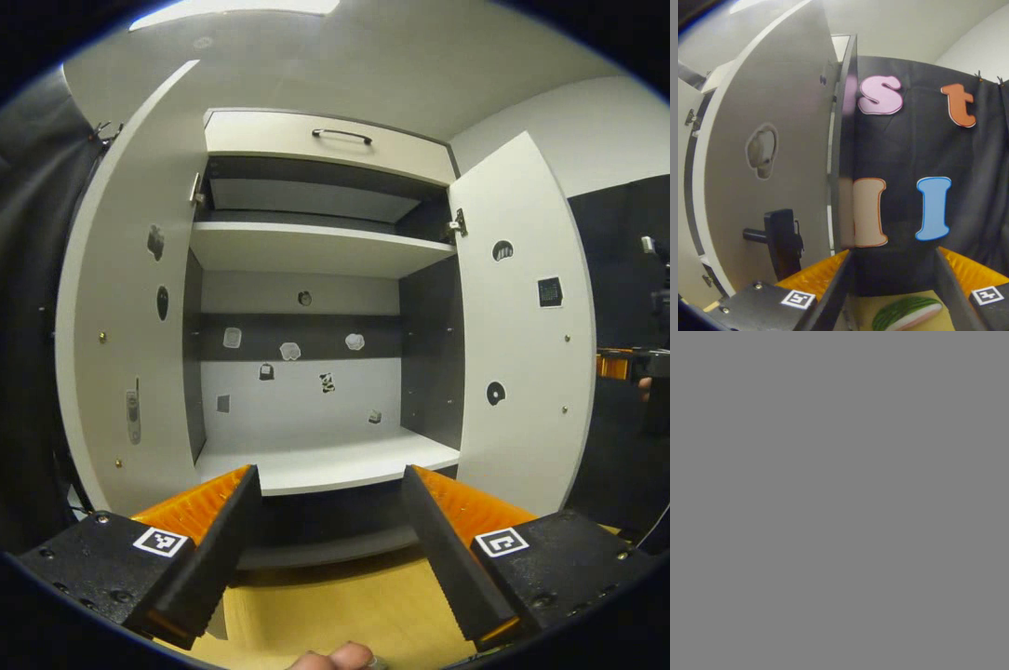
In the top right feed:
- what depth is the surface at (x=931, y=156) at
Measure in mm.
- Roughly 664 mm.
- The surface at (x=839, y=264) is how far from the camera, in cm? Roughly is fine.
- Roughly 12 cm.
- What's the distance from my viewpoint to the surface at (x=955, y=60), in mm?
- Roughly 1270 mm.
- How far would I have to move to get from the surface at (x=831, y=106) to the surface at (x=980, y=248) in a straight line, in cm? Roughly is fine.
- Roughly 94 cm.
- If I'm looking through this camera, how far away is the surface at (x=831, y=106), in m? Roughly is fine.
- Roughly 0.34 m.
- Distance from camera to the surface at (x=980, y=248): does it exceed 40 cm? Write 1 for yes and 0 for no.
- 1
